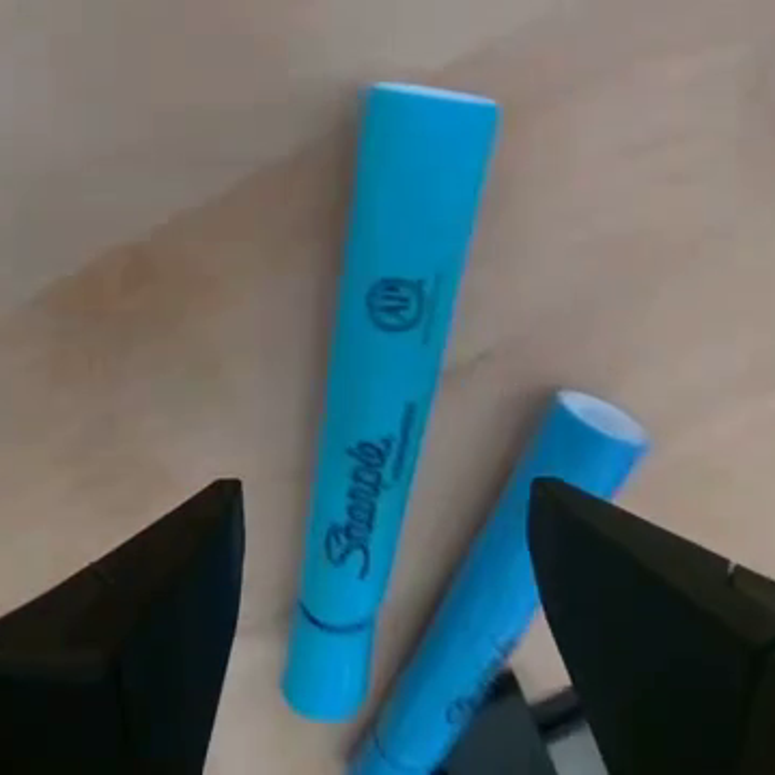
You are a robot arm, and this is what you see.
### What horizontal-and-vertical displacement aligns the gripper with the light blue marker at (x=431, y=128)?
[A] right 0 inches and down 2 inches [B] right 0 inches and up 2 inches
[B] right 0 inches and up 2 inches

